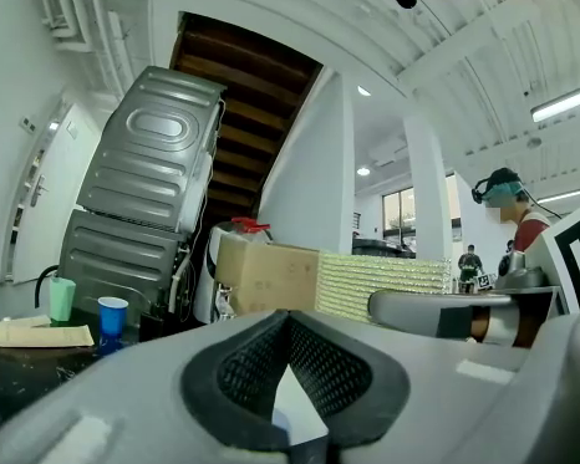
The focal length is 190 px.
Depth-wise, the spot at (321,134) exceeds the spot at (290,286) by 77 centimeters.
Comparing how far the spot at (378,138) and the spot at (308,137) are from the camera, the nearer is the spot at (308,137).
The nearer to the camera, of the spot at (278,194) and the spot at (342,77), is the spot at (342,77).
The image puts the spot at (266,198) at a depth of 237 centimeters.
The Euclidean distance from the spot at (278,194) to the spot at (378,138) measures 181 centimeters.
